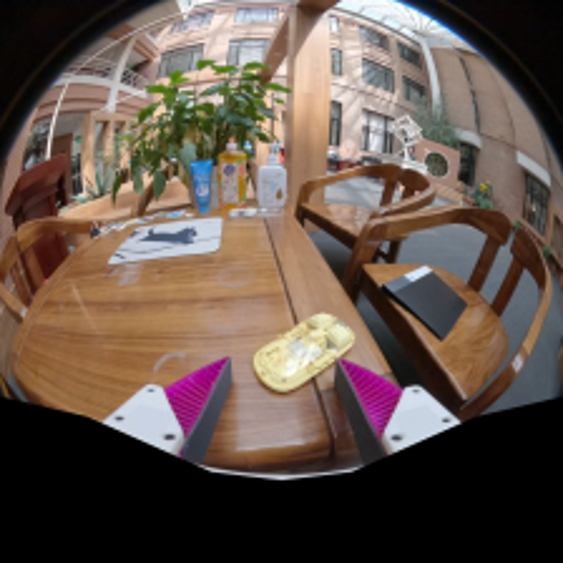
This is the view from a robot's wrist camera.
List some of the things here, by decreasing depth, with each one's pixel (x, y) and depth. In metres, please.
1. wooden chair: [345, 224], 1.006 m
2. white pump bottle: [270, 177], 0.579 m
3. black folder: [420, 290], 0.576 m
4. blue tube: [199, 169], 0.541 m
5. yellow liquid bottle: [232, 162], 0.532 m
6. white placemat: [194, 237], 0.451 m
7. yellow tray: [312, 345], 0.210 m

